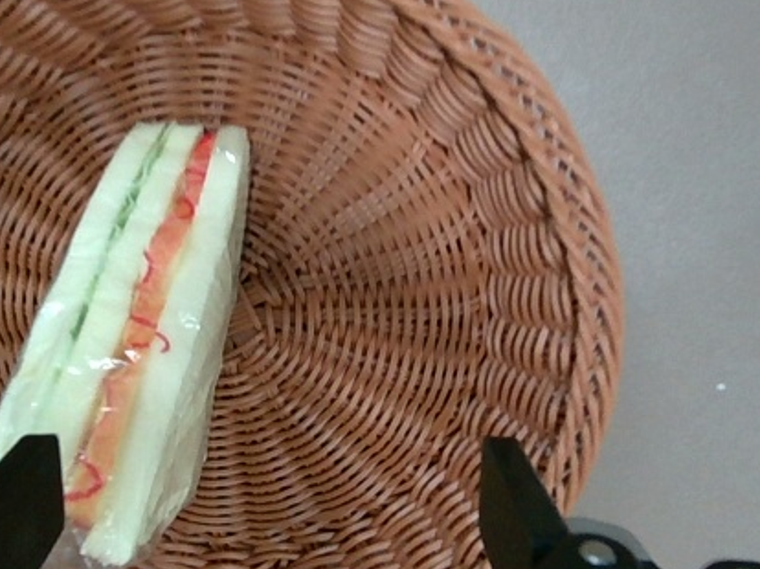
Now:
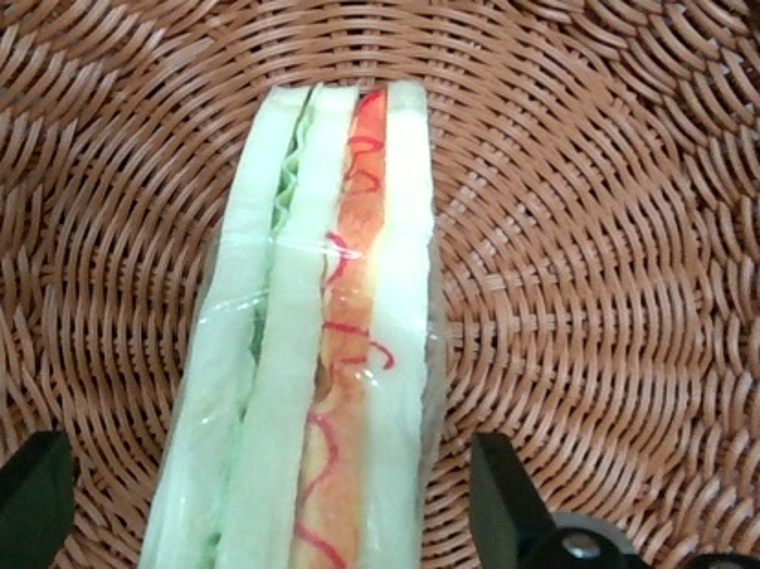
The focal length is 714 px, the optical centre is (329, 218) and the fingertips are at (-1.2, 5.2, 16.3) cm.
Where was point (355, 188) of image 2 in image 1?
[173, 214]
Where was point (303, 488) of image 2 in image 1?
[84, 428]
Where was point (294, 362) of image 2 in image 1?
[100, 343]
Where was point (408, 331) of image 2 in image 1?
[185, 326]
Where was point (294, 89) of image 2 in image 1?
[154, 124]
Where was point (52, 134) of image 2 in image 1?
out of view
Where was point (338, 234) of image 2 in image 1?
[149, 252]
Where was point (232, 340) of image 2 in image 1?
[57, 326]
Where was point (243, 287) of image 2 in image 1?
[75, 287]
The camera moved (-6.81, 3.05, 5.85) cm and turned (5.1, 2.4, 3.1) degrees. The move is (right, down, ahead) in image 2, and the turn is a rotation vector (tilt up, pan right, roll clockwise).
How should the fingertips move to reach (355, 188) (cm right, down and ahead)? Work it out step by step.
In image 1: (173, 214)
Lens distortion: small
With the camera's turn undone = (173, 214) rotated by (-5.1, -2.4, -3.1) degrees = (142, 287)
Shift in x = 142 − 355 = -213 px
Pixels from centre = 142 − 329 = -187 px
Depth = (focal length × move right − pixels from centre × move ahead) ÷ shift = (714 × (-6.81) − (-187) × 5.85) ÷ (-213) = (-4862.34 − (-1093.95)) ÷ (-213) = -3768.39 ÷ (-213) = 17.7 cm
Right of the camera = (x − centre x) × depth ÷ focal length = (355 − 329) × 17.7 ÷ 714 = 0.6 cm
Down from the camera = (y − centre y) × depth ÷ focal length = (188 − 218) × 17.7 ÷ 714 = -0.7 cm
From the fingertips = (right, down, depth) − fingertips = (0.6, -0.7, 17.7) − (-1.2, 5.2, 16.3) = (1.8, -5.9, 1.4) cm
Would closing now pinch that exact spot? no
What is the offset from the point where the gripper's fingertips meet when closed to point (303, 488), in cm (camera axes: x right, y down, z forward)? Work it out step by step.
In image 1: (84, 428)
Lens distortion: small
With the camera's turn undone = (84, 428) rotated by (-5.1, -2.4, -3.1) degrees = (56, 518)
Shift in x = 56 − 303 = -247 px
Pixels from centre = 56 − 329 = -273 px
Depth = (focal length × move right − pixels from centre × move ahead) ÷ shift = (714 × (-6.81) − (-273) × 5.85) ÷ (-247) = (-4862.34 − (-1597.05)) ÷ (-247) = -3265.29 ÷ (-247) = 13.2 cm
Right of the camera = (x − centre x) × depth ÷ focal length = (303 − 329) × 13.2 ÷ 714 = -0.5 cm
Down from the camera = (y − centre y) × depth ÷ focal length = (488 − 218) × 13.2 ÷ 714 = 5.0 cm
From the fingertips = (right, down, depth) − fingertips = (-0.5, 5.0, 13.2) − (-1.2, 5.2, 16.3) = (0.7, -0.2, -3.1) cm
Would closing now pinch that exact spot? maybe
